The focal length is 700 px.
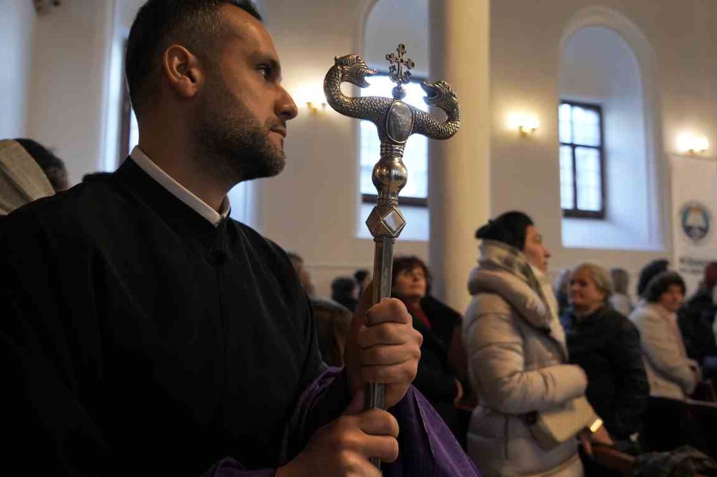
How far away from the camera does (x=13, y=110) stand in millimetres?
5791

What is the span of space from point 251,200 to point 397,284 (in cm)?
403

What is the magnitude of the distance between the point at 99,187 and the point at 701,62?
1052 cm

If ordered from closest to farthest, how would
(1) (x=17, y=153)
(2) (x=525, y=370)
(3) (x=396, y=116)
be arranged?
1. (3) (x=396, y=116)
2. (1) (x=17, y=153)
3. (2) (x=525, y=370)

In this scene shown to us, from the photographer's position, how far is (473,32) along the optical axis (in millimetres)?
5302

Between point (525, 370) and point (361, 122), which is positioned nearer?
point (525, 370)

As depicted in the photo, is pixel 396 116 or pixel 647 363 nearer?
pixel 396 116

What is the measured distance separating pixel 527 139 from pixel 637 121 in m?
2.15

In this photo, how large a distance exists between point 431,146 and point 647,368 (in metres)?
2.20

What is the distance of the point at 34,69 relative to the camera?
6833 millimetres

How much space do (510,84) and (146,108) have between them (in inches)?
316

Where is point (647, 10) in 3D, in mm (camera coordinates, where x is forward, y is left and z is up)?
(9630, -4087, 3236)

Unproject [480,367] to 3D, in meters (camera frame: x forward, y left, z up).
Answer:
(2.53, -0.45, -0.47)

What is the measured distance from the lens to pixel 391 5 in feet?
28.8

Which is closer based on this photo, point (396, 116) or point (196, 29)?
point (396, 116)

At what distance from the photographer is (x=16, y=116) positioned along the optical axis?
5995 mm

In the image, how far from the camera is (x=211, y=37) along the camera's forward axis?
114cm

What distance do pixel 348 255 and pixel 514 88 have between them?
122 inches

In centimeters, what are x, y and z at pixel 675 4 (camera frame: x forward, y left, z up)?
(980, -458, 339)

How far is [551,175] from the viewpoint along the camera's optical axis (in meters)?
8.69

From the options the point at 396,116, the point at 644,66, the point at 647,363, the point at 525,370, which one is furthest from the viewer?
the point at 644,66

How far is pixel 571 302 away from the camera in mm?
3241

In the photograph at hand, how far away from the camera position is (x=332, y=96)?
0.97m
